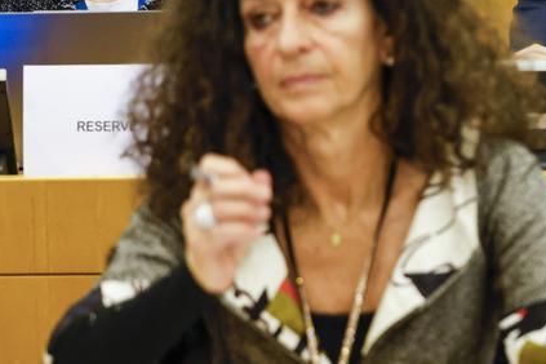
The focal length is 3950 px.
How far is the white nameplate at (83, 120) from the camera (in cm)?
583.2
